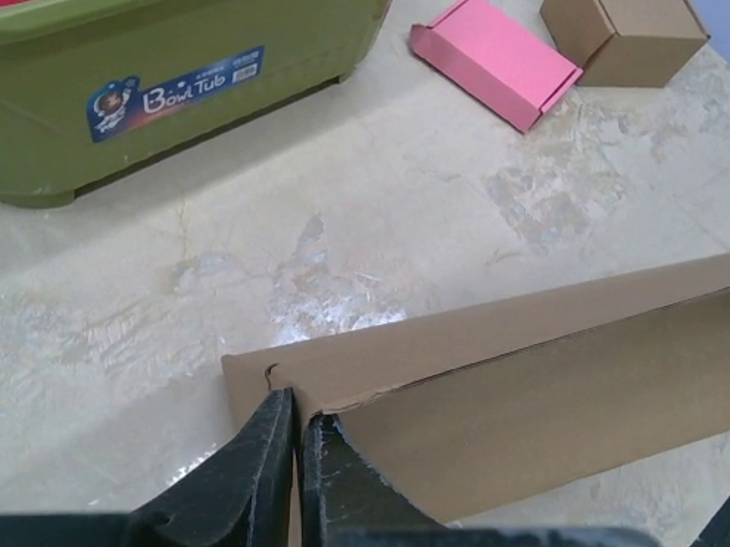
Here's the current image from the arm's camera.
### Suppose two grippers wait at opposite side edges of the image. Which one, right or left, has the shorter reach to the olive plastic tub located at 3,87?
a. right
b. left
b

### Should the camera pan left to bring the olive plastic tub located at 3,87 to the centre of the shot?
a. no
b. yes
b

